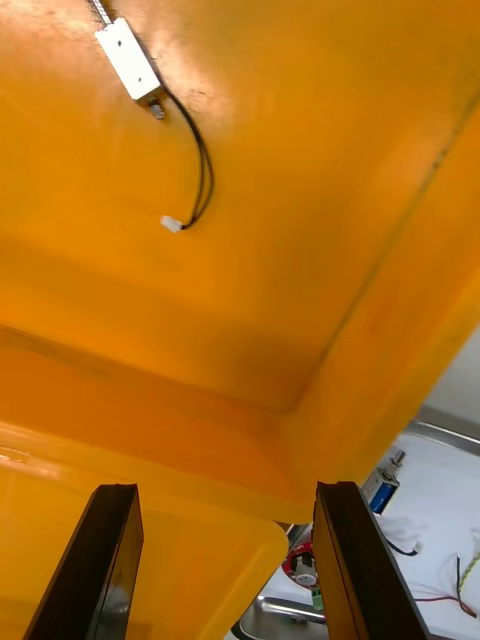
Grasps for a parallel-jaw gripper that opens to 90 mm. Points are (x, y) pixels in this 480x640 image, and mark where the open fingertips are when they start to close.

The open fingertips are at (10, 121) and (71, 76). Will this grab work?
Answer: No

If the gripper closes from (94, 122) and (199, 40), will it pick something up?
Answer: Yes

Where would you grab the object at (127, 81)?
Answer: [[103, 90], [170, 43]]

